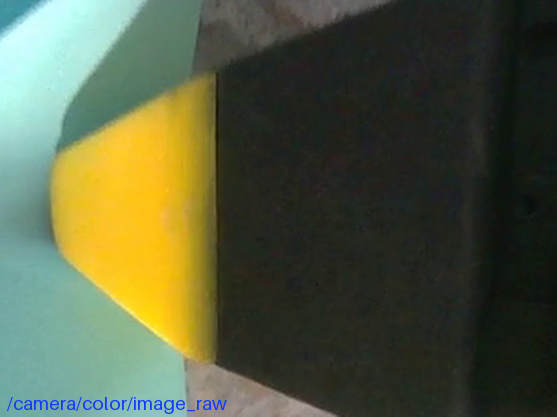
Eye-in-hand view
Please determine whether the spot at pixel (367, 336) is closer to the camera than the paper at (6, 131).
yes
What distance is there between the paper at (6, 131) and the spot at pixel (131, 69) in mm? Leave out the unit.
24
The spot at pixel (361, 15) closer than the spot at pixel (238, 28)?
yes
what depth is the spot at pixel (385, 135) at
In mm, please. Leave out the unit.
79
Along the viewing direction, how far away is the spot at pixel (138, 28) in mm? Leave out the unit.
124
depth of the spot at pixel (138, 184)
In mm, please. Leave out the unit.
92
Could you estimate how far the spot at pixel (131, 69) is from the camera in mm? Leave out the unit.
123
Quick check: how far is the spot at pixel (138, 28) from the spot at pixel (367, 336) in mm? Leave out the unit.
70
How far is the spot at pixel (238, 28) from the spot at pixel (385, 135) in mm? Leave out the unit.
67
